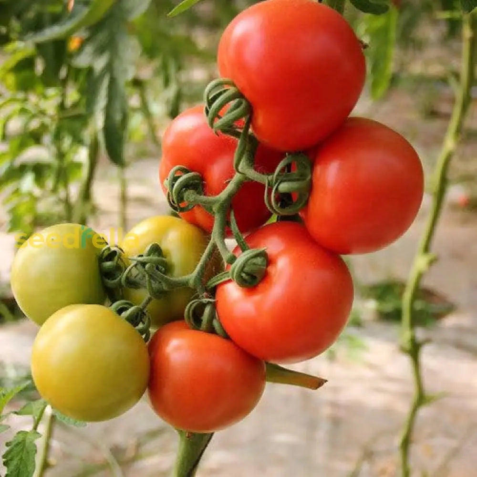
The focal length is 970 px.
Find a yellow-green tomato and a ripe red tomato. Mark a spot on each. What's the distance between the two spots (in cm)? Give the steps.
Yellow-green tomato: at (89, 363), depth ~ 50.7 cm
Ripe red tomato: at (288, 298), depth ~ 49.7 cm
Difference across the image ~ 10.9 cm
Depth difference = 50.7 - 49.7 = 1.0 cm
Straight-line distance = sqrt(difference across the image**2 + depth difference**2) = sqrt(10.9**2 + 1.0**2) = 10.9 cm
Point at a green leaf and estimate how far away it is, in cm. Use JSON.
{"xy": [381, 50], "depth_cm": 103.1}
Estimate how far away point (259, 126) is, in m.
0.490
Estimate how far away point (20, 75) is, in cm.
99.6
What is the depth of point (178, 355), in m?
0.521
